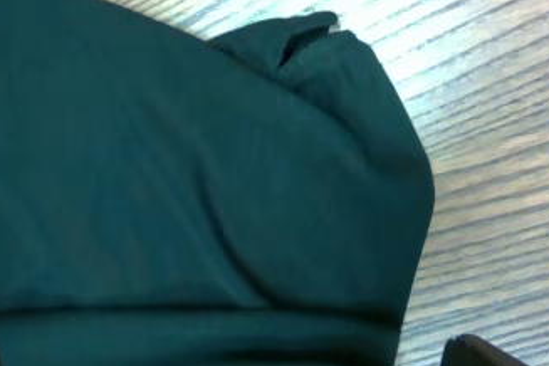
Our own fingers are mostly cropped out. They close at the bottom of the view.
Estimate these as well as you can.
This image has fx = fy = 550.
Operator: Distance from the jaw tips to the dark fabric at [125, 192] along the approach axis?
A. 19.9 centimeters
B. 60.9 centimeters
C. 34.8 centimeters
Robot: A. 19.9 centimeters
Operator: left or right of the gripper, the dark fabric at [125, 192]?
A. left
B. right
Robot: A. left
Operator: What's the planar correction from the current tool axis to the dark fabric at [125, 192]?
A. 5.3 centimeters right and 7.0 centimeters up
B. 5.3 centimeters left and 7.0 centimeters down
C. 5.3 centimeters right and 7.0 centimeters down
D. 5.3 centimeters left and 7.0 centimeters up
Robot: B. 5.3 centimeters left and 7.0 centimeters down
